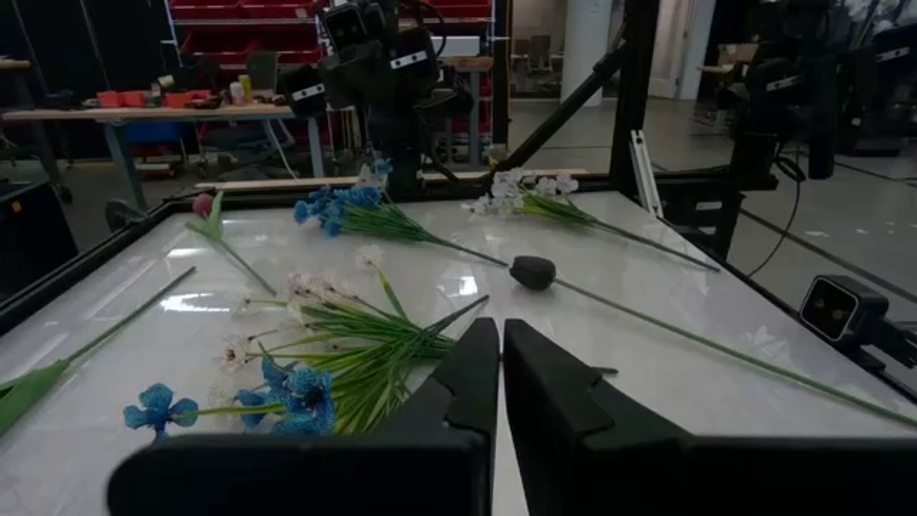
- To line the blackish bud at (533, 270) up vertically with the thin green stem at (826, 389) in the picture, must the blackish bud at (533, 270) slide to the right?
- yes
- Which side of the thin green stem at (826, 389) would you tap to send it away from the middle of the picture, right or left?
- left
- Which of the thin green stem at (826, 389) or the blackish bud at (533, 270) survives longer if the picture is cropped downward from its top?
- the thin green stem
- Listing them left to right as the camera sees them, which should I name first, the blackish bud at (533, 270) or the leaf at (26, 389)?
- the leaf
